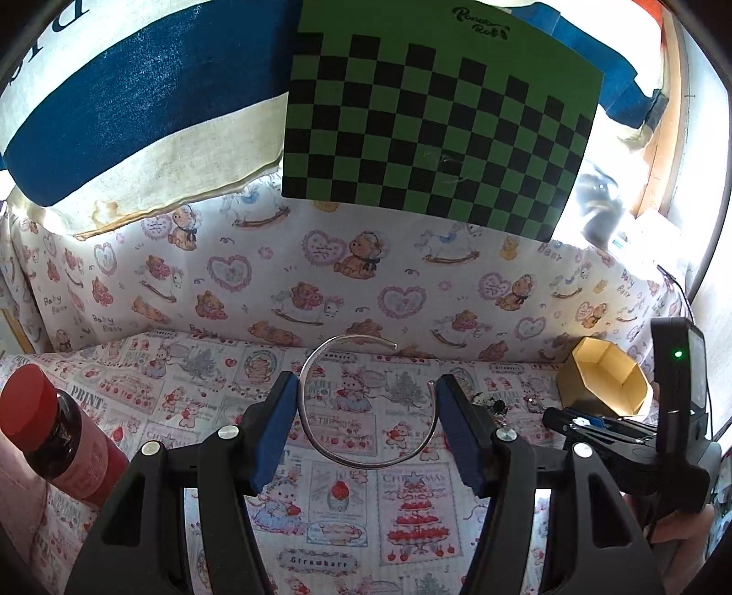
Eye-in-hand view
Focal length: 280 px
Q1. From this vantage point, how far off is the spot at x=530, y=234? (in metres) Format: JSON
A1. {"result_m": 0.153}

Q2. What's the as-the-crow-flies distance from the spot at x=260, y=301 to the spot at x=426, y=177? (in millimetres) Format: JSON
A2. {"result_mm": 147}

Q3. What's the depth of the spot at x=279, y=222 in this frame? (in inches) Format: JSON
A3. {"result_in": 6.6}

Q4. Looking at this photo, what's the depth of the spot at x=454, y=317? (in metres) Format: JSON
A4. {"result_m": 0.224}

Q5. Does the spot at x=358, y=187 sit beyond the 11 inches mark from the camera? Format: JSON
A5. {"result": false}

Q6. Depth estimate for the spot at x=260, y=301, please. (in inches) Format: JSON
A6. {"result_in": 8.1}

